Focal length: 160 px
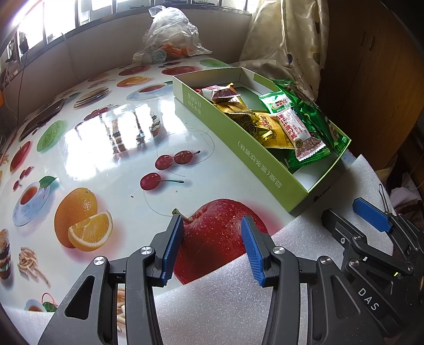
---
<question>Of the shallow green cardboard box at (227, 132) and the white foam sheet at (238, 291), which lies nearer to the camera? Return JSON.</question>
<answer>{"value": "white foam sheet"}</answer>
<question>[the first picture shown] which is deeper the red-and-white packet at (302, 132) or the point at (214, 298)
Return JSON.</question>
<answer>{"value": "red-and-white packet at (302, 132)"}</answer>
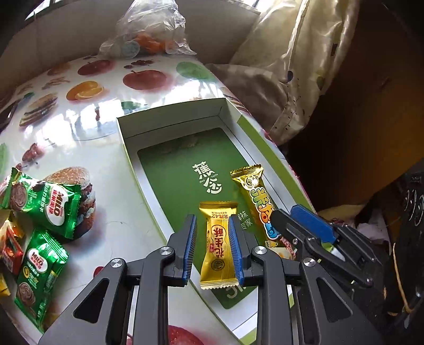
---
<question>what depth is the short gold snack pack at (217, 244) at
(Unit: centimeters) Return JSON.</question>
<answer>{"value_cm": 12.7}</answer>
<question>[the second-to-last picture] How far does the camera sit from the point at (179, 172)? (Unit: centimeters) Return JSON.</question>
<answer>{"value_cm": 15.4}</answer>
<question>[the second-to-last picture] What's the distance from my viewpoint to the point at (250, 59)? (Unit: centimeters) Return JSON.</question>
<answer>{"value_cm": 56.2}</answer>
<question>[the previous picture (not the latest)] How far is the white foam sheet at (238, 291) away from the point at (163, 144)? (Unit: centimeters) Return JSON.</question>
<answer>{"value_cm": 15.9}</answer>
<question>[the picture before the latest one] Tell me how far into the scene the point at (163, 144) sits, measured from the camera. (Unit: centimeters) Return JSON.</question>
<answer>{"value_cm": 17.4}</answer>
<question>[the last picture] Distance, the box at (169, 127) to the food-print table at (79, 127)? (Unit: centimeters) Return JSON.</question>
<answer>{"value_cm": 12.8}</answer>
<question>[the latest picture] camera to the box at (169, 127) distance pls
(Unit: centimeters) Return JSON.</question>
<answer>{"value_cm": 19.1}</answer>
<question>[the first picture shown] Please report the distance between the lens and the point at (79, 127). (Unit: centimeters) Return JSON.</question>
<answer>{"value_cm": 19.4}</answer>
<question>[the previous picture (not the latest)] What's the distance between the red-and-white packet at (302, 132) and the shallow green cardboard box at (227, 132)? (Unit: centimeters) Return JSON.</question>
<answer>{"value_cm": 7.9}</answer>
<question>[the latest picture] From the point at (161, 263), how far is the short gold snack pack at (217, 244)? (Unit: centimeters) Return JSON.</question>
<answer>{"value_cm": 6.7}</answer>
